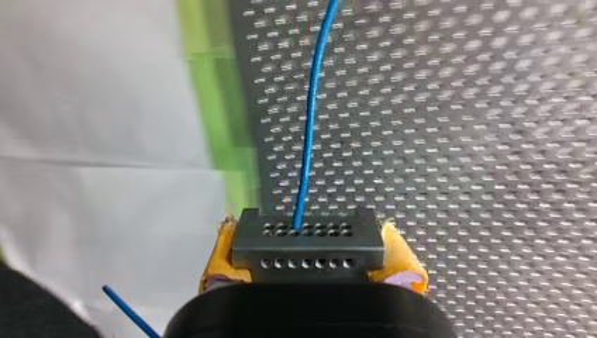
1. How far is it from the point at (520, 140) over to the point at (547, 54)? Report lengths in cm. Round it.
Around 7 centimeters
2. Report the depth value at the point at (214, 214). Report lengths in cm. Round it.
Around 49 centimeters
3. Find the distance between the point at (179, 168) and the point at (137, 165). Report lengths in cm. Round it.
Around 5 centimeters
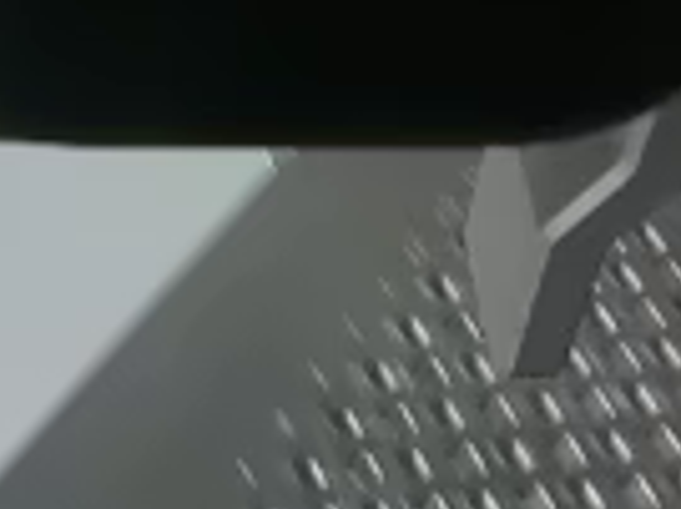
4. How far is it from the point at (12, 325) over to the point at (143, 304)? Report lengths in cm. Round it.
Around 4 centimeters
5. Report the depth value at the point at (143, 304). Report lengths in cm. Round it.
Around 41 centimeters
6. Find the distance between the point at (491, 471) and the point at (189, 390). Report lengths in cm. Round it.
Around 8 centimeters
